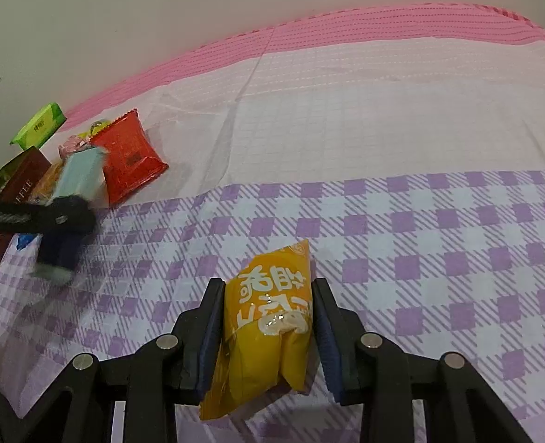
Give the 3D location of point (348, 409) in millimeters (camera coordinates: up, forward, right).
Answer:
(-72, 91, 30)

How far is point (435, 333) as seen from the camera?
9.8 cm

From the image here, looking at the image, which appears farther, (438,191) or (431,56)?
(431,56)

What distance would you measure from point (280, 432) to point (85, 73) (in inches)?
28.77

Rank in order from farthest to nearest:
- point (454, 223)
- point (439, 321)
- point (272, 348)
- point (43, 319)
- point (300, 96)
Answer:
point (300, 96) → point (43, 319) → point (454, 223) → point (439, 321) → point (272, 348)

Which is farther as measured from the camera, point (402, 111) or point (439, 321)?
point (402, 111)

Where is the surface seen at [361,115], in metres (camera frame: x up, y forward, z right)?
(0.078, 0.197, 0.067)

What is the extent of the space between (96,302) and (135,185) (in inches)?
3.98

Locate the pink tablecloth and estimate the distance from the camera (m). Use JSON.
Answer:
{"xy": [361, 121], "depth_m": 0.192}

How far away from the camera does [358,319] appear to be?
8.5cm

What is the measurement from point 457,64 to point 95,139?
0.386m

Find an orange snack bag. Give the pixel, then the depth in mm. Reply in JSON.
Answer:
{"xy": [268, 317], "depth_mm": 84}

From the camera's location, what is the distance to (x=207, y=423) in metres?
0.099

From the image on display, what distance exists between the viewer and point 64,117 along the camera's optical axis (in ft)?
1.655

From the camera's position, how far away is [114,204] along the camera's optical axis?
21.5 centimetres

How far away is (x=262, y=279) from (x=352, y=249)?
5.8 cm

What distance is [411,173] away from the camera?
0.497ft

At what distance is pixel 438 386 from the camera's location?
5.6cm

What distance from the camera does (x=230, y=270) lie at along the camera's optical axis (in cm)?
14.5
